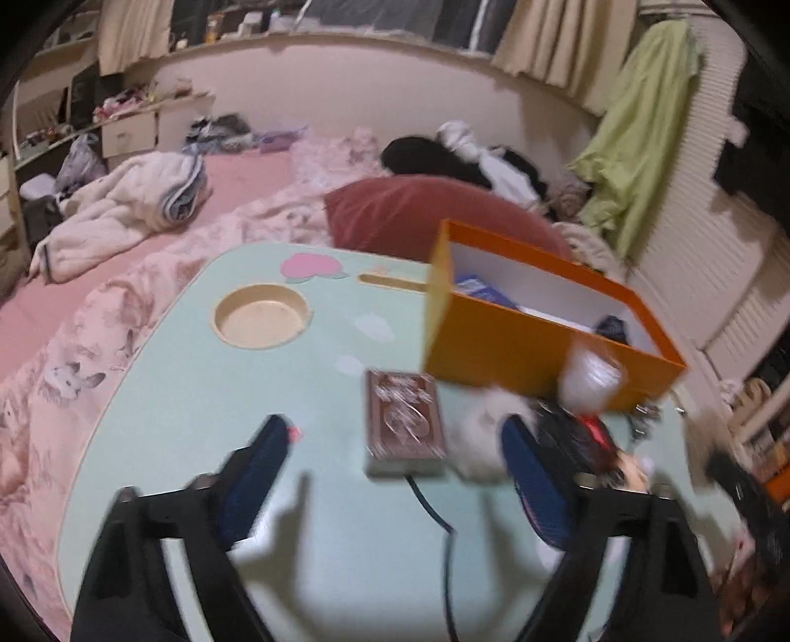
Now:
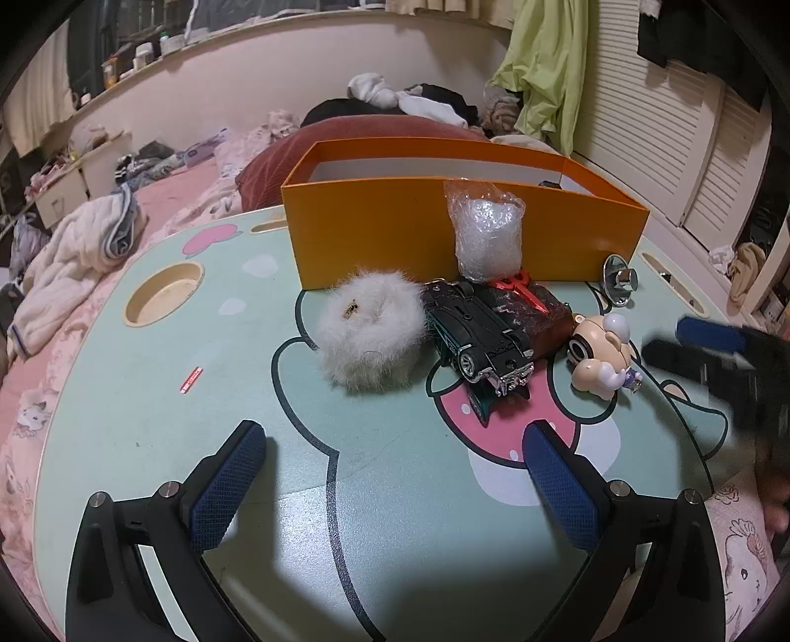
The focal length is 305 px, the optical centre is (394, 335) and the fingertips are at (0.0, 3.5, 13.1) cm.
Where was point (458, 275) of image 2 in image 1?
[553, 401]
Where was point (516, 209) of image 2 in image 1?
[612, 372]
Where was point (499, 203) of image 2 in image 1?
[606, 362]
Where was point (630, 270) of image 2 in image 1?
[659, 410]
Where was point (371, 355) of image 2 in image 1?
[495, 461]
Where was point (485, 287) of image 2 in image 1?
[573, 420]
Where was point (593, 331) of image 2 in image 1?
[629, 467]
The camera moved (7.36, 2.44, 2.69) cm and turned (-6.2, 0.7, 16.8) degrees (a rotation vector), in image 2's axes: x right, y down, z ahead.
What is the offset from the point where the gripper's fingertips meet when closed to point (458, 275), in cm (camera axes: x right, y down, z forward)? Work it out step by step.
Same point in image 1: (553, 401)
Lens distortion: too large to triangulate
Depth by eye ≈ 17.1 cm
Right of the camera ≈ 3.7 cm
Down from the camera ≈ -3.5 cm
From the fingertips = (right, down, depth) - fingertips = (3.7, -3.5, 17.1) - (0.0, 3.5, 13.1) = (3.7, -7.0, 4.0) cm
Would closing now pinch that exact spot? no
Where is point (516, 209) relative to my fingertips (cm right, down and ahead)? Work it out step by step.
Same point in image 1: (612, 372)
Lens distortion: too large to triangulate
Depth by eye ≈ 12.5 cm
Right of the camera ≈ 5.7 cm
Down from the camera ≈ -5.9 cm
From the fingertips = (right, down, depth) - fingertips = (5.7, -5.9, 12.5) - (0.0, 3.5, 13.1) = (5.7, -9.4, -0.6) cm
Would closing now pinch that exact spot? no
